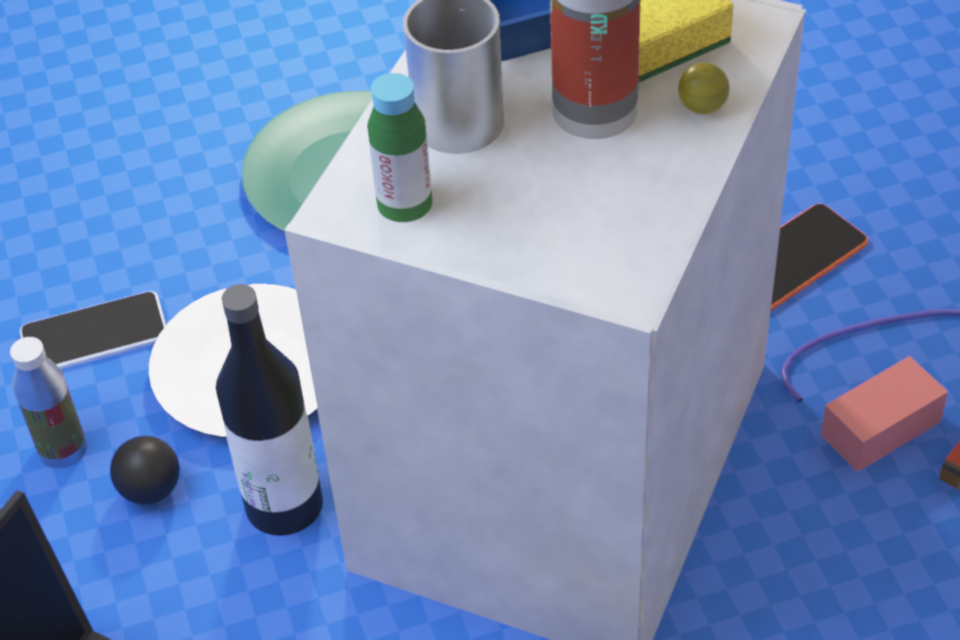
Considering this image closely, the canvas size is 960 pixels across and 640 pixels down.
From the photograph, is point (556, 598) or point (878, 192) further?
point (878, 192)

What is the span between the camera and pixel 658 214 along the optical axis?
1.342 metres

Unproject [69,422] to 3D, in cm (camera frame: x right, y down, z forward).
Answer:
(-39.9, 10.0, 175.4)

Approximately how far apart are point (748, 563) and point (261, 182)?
28.03 inches

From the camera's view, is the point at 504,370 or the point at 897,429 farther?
the point at 897,429

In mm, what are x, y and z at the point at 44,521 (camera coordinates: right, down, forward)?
(-422, 195, 1749)

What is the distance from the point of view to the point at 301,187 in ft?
6.659

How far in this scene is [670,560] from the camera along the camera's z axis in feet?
5.269

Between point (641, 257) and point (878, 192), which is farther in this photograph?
point (878, 192)

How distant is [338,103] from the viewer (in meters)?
2.101

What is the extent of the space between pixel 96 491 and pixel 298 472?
0.234 meters

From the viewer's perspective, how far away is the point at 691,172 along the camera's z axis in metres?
1.369

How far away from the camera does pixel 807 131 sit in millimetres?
2058

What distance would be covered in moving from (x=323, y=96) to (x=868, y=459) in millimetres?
774

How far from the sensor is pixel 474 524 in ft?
5.070

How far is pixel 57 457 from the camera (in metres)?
1.776

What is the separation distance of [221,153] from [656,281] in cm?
90.3
